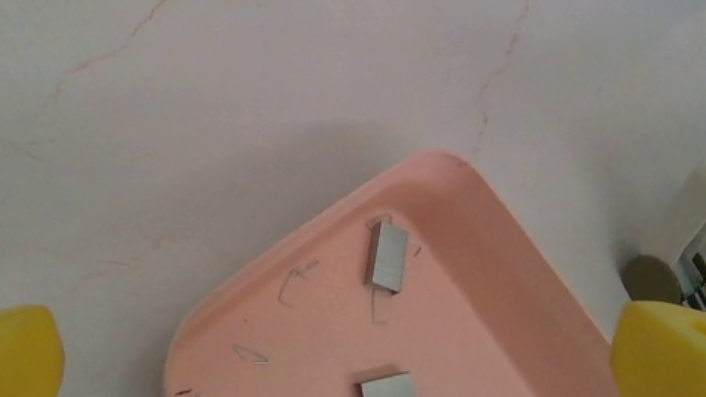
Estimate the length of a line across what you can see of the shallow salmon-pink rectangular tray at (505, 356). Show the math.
Actual size ≈ 13.5 cm
Opposite edges: (191, 315), (587, 315)
Size in pixels = 587 - 191 = 396 px
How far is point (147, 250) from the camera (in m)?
0.198
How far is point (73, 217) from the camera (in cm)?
19.3
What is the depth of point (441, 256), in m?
0.240
